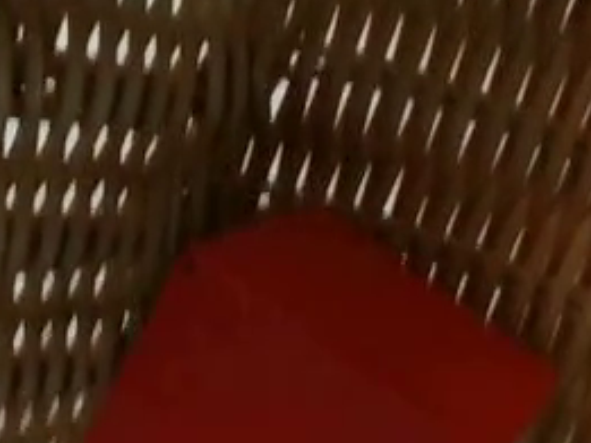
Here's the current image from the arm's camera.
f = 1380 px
### From this vantage point, how far off is the surface at column 306, row 387? (in centimetres) Just the number.
20.1

### From this vantage point, how far off is the surface at column 587, row 398? (in centimetres) Just the number.
22.4

### From this vantage point, how far off is the surface at column 127, row 394? (in centimetres) Just the number.
21.3

### From this vantage point, how far off is the surface at column 155, row 349? (in centimetres) Just the number.
21.0

### From this vantage point, how far off is the surface at column 93, row 30? (in centimetres) Just the number.
20.0

### From this vantage point, how far off is the surface at column 232, row 376? (in centimetres) Just the number.
20.5

### Give me the range from the camera to the surface at column 426, row 93. (in centimetres) Just the number.
22.5

### How far is the surface at column 587, row 398 located from the surface at column 127, row 394? (in centimetres) Just the number.
7.4

